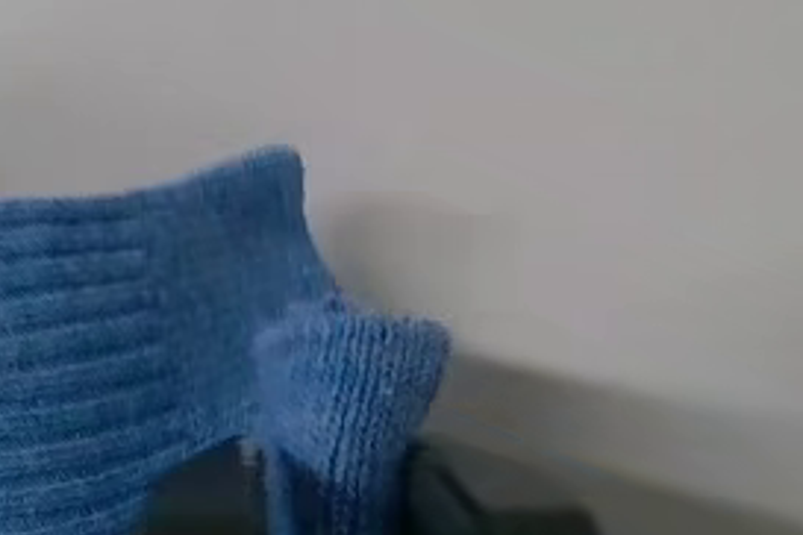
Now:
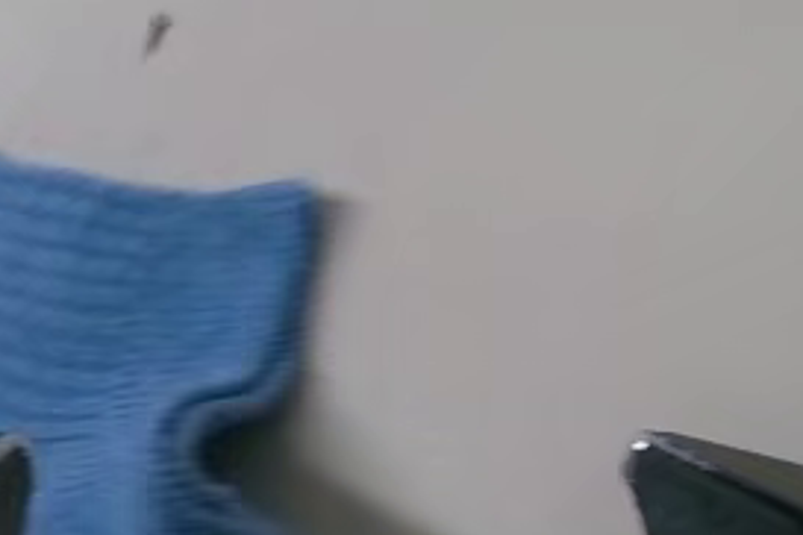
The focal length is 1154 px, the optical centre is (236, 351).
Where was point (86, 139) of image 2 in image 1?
out of view
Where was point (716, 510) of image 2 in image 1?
on the gripper
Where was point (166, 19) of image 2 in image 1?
hidden
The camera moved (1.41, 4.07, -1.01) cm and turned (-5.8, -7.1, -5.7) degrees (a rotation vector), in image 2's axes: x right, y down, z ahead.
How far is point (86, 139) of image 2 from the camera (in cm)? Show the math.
In image 1: out of view, so can't triangulate
Depth ≈ 17.0 cm
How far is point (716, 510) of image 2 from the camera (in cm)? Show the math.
In image 1: it moves with the camera, so can't triangulate
Depth ≈ 8.7 cm
